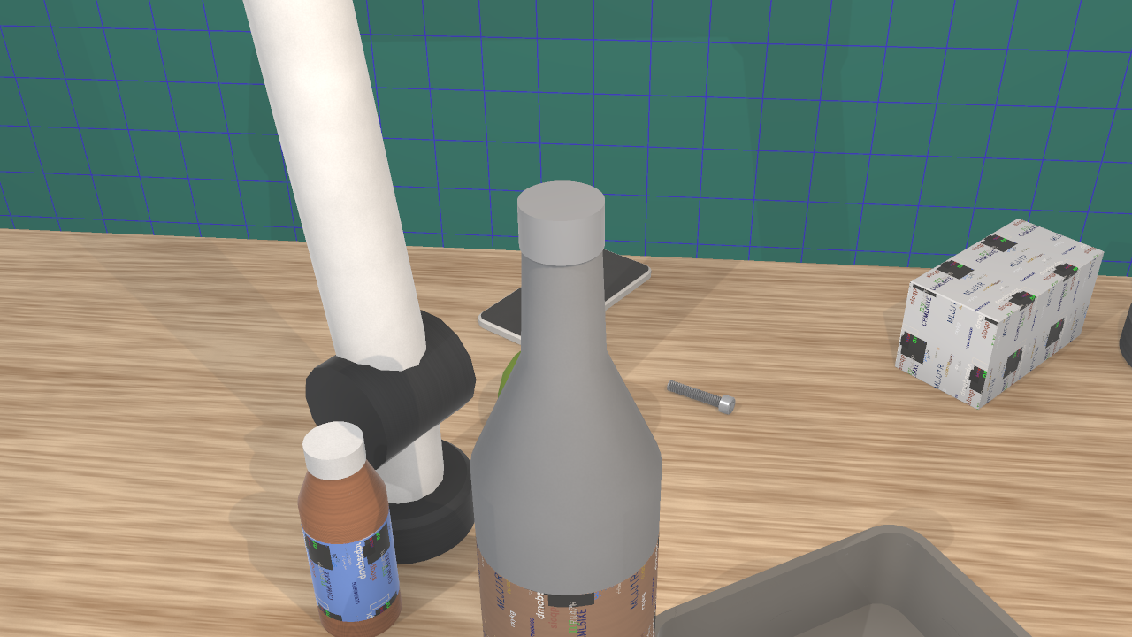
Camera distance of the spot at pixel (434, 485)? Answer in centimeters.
65.3 cm
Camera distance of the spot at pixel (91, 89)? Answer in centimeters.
115.5 cm
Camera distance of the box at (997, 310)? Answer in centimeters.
73.6 cm
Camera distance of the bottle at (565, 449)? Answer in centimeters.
40.8 cm
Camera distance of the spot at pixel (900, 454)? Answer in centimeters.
72.9 cm
